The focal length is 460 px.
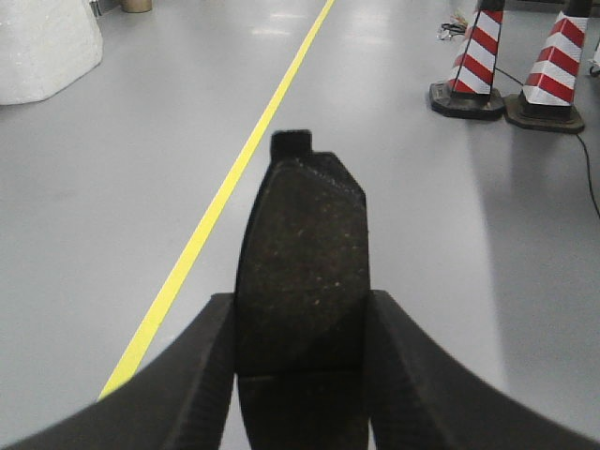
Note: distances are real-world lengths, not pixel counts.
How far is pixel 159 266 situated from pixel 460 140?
1.513 metres

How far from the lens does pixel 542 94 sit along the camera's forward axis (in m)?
2.298

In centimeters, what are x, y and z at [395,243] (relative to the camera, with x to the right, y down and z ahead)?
(33.9, 11.6, 164.1)

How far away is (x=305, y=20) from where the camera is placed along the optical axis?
3672 mm

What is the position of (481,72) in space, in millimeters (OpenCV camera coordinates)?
(912, -693, 2336)

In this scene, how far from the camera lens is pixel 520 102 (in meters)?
2.432

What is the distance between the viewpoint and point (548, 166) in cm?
206.2

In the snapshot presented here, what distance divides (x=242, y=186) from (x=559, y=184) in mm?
1321

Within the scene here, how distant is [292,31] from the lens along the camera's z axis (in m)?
3.437

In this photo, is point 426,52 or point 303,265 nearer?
point 303,265

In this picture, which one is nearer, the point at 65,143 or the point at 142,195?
the point at 142,195

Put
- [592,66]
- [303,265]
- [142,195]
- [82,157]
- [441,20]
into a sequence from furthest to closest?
[441,20], [592,66], [82,157], [142,195], [303,265]

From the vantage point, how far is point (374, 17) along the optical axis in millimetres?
3739

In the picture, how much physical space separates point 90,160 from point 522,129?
6.700ft

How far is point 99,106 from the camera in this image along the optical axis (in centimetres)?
242.0

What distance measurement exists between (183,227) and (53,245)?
16.85 inches

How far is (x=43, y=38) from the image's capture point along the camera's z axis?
2.373 m

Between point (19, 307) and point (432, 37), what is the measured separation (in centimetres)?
310.6

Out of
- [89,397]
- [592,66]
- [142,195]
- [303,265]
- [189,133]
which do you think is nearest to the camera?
[303,265]

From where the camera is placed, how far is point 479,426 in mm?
70

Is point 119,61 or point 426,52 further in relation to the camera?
point 426,52

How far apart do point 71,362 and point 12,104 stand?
175.8cm

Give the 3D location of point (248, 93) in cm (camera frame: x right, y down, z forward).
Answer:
(-28.0, -65.3, 257.5)
